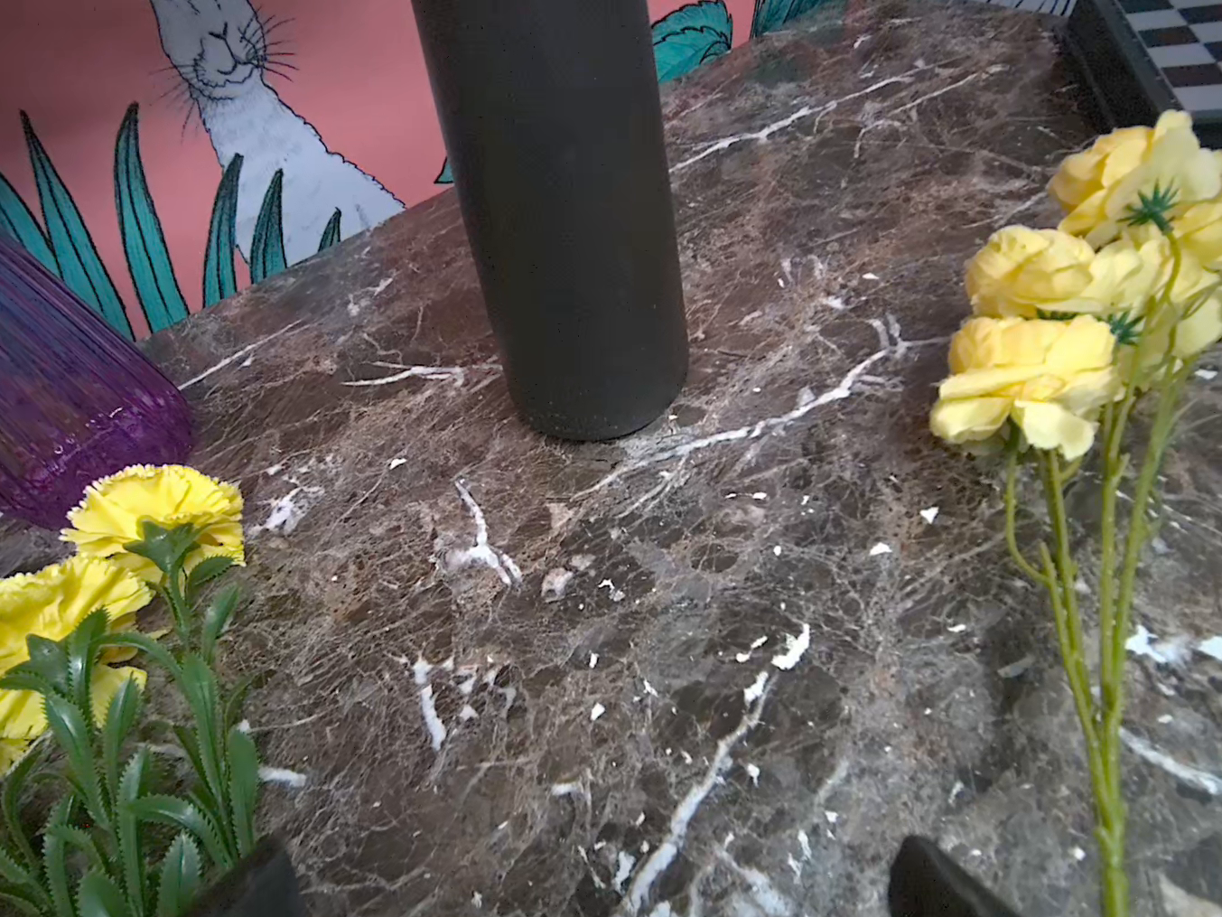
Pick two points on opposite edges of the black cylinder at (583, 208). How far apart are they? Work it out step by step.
Physical span ≈ 8.3 cm
Edge pixels: (466, 225), (670, 197)
Span in pixels = √((670 − 466)² + (225 − 197)²) = 206 px
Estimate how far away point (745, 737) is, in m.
0.220
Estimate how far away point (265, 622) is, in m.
0.284
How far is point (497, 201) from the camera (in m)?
0.231
